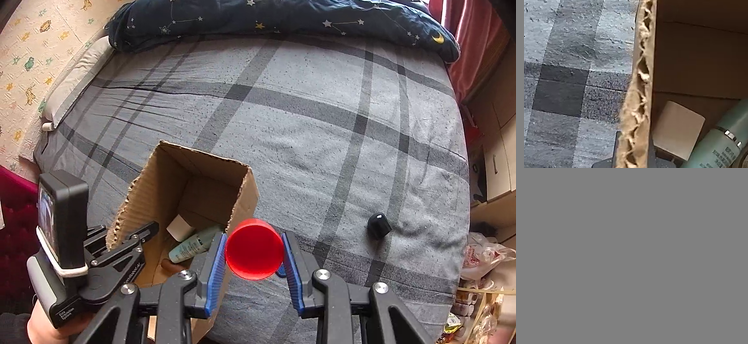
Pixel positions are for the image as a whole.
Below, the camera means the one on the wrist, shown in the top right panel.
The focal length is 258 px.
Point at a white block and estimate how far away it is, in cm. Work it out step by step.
Position in the image: (676, 129)
Opposite edges: (656, 122), (696, 141)
Size in the image = √((696 − 656)² + (141 − 122)²) = 44 px
Physical size ≈ 3.1 cm
Depth = focal length × physical size / size in the image = 258 × 3.1 / 44 = 18.2 cm
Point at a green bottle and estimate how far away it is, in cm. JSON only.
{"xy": [724, 142], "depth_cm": 17.5}
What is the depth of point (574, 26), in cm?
22.5
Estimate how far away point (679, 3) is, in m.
0.208
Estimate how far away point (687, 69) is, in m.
0.223
